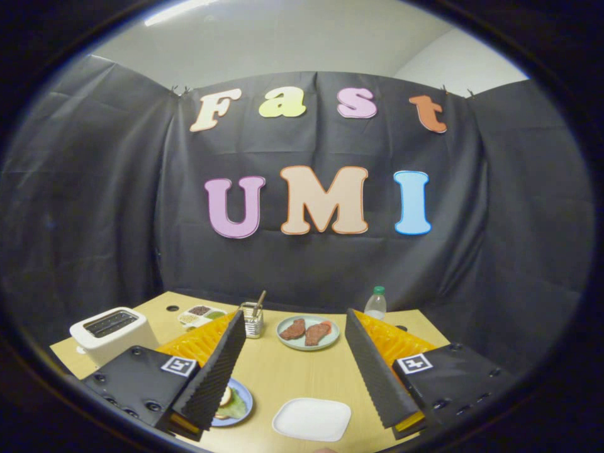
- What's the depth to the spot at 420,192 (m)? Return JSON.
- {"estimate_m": 0.775}
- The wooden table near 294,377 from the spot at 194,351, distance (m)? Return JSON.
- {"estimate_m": 0.461}
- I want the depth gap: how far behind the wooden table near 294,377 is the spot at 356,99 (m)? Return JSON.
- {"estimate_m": 0.414}
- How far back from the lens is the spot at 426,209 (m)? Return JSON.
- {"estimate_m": 0.777}
